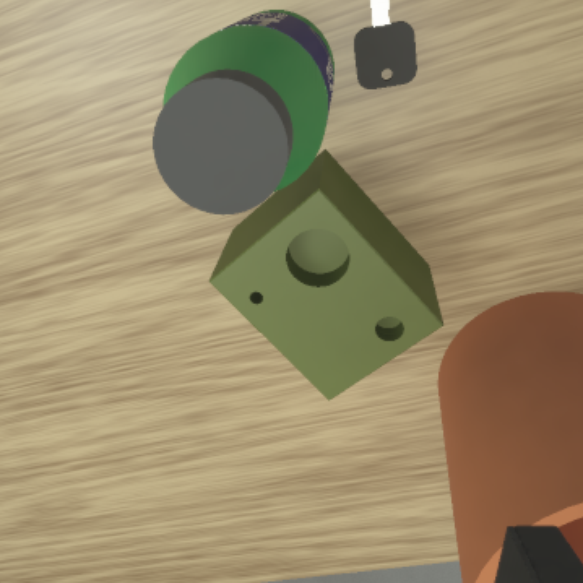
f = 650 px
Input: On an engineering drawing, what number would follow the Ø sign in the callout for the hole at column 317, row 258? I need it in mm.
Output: 21
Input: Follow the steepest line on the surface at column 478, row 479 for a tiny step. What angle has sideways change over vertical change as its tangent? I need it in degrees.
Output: 2
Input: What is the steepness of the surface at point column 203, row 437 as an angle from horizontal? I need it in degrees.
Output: 0
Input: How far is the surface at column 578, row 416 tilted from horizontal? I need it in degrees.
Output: 88
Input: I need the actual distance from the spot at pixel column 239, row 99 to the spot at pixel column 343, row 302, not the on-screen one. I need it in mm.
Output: 101
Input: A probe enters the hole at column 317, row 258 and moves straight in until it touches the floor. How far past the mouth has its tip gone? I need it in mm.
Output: 11
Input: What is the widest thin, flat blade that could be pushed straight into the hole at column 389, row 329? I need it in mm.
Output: 10
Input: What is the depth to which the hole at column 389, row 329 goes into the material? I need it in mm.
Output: 9
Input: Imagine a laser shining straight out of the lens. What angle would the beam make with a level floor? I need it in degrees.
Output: 63
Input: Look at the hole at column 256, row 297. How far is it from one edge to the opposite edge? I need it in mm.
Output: 5
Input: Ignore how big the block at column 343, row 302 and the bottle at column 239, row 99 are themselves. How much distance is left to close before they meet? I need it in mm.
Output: 12
